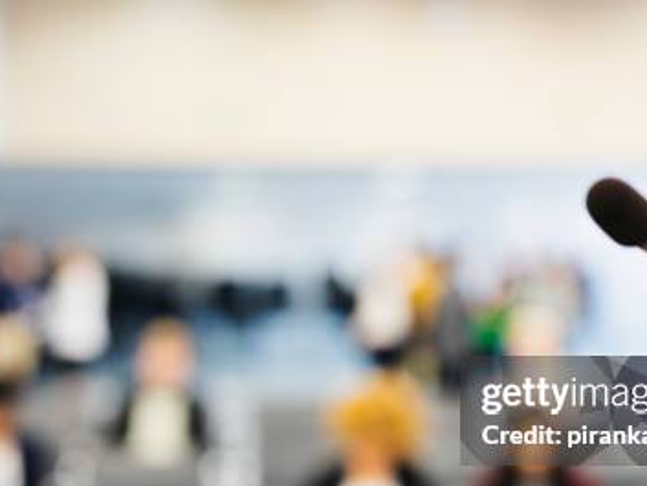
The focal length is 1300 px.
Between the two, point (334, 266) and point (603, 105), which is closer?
point (603, 105)

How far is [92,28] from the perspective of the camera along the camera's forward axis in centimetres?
926

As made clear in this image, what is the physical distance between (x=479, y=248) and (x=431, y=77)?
1877mm

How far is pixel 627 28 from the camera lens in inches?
369

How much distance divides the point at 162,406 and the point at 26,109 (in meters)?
3.74

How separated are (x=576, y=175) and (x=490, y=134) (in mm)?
806

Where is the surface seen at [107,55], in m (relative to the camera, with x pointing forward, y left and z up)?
(9.27, 1.53, 1.32)

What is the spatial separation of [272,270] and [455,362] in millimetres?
2236

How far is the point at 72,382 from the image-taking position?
9.56 metres

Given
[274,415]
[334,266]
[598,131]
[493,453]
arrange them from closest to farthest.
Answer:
[493,453]
[274,415]
[598,131]
[334,266]

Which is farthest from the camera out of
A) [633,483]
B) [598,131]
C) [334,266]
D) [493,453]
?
[334,266]

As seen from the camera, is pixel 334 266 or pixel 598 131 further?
pixel 334 266

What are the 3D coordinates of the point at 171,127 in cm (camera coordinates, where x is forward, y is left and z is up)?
(928, 108, 82)

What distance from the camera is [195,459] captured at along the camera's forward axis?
231 inches

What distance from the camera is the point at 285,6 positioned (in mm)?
9369

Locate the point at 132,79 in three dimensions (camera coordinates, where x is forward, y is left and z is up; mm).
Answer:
(9279, 1347, 1153)

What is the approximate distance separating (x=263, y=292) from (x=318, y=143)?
6.73ft

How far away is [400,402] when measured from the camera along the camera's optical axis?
176 inches

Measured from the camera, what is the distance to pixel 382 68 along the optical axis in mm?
9351

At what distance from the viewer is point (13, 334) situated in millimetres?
9227

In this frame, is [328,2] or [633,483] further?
[328,2]

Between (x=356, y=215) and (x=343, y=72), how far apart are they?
1.72 meters

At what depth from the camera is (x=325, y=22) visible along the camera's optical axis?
9.36m
